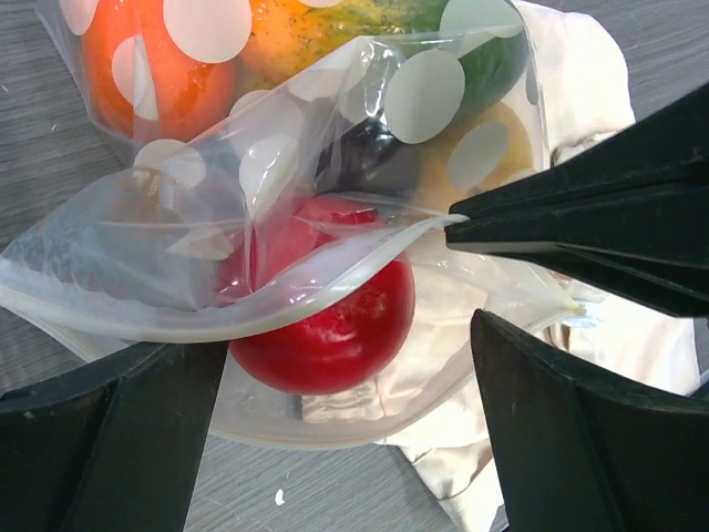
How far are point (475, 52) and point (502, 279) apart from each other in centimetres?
7.8

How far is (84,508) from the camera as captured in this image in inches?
2.88

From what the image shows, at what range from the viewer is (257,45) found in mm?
148

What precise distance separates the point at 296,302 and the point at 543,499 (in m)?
0.070

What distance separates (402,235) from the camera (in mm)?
117

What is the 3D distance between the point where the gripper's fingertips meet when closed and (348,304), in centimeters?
1.1

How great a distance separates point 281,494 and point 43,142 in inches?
8.83

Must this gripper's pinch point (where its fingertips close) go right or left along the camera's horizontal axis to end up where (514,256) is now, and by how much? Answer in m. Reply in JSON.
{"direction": "right", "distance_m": 0.053}

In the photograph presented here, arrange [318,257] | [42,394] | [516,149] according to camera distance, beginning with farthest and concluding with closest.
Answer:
1. [516,149]
2. [318,257]
3. [42,394]

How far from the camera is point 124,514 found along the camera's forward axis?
84 millimetres

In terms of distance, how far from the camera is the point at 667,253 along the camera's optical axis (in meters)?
0.091

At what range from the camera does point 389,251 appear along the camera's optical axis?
0.372ft

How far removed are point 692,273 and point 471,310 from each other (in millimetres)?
154

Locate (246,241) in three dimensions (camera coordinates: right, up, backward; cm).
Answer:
(-3.3, 0.8, -13.3)

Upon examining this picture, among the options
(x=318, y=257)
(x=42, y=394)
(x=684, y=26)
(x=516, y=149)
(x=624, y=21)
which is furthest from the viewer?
(x=684, y=26)

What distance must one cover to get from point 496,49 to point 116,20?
0.439 ft

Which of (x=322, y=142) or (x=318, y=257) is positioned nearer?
(x=318, y=257)

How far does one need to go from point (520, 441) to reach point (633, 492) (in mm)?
41

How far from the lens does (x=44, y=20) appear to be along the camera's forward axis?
0.673 ft

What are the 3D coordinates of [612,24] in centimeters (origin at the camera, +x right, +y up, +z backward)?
(21.5, 20.3, -35.9)

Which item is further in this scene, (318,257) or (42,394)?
(318,257)

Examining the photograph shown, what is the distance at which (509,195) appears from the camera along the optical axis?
0.124m

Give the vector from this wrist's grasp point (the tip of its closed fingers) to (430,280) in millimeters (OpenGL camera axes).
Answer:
(42, 10, -83)

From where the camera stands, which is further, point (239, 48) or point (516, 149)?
point (516, 149)

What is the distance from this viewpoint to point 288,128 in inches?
5.18

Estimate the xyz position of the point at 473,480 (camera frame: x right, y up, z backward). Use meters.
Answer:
(0.072, -0.128, -0.260)

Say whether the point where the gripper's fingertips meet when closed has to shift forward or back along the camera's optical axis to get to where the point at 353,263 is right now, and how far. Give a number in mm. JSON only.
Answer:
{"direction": "back", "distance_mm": 40}
